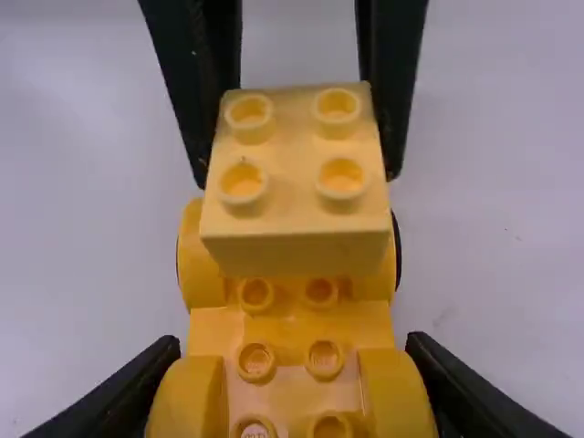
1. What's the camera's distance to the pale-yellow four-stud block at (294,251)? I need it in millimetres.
Roughly 65 mm
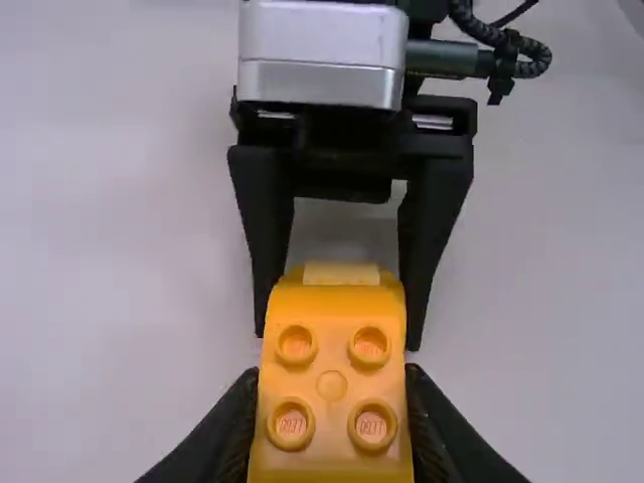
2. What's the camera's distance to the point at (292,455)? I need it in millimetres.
Roughly 74 mm
